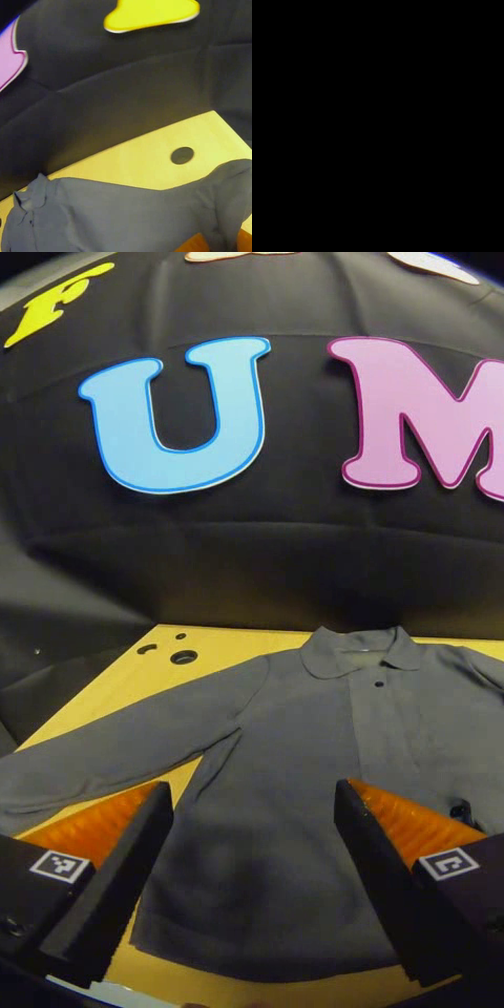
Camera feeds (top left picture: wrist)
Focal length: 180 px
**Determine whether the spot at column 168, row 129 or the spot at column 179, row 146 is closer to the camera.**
The spot at column 179, row 146 sits closer.

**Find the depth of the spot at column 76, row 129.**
The spot at column 76, row 129 sits about 386 millimeters away.

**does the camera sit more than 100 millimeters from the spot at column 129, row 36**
Yes

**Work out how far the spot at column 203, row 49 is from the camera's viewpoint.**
Somewhere near 275 millimeters.

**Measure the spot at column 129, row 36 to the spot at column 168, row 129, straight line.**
The distance is about 196 millimeters.

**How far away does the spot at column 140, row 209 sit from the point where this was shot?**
Looks like 227 millimeters.

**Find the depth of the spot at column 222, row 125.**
The camera is 259 millimeters from the spot at column 222, row 125.

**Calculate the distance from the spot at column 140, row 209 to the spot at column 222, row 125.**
I get 197 millimeters.

